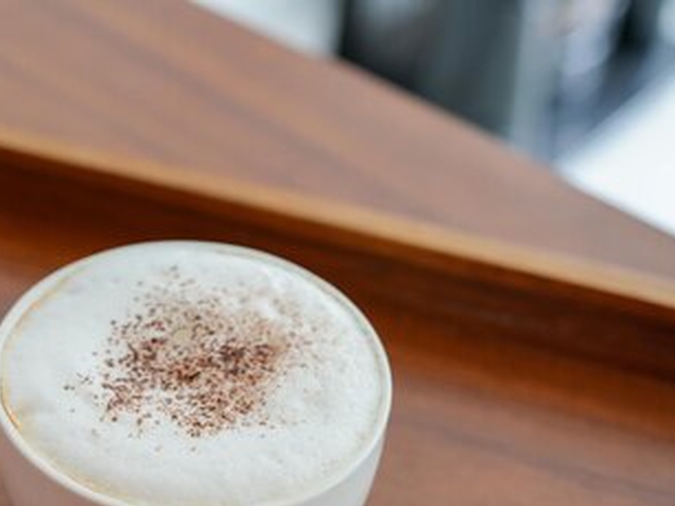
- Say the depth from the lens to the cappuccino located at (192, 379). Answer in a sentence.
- The range from the camera to the cappuccino located at (192, 379) is 22.0 in.
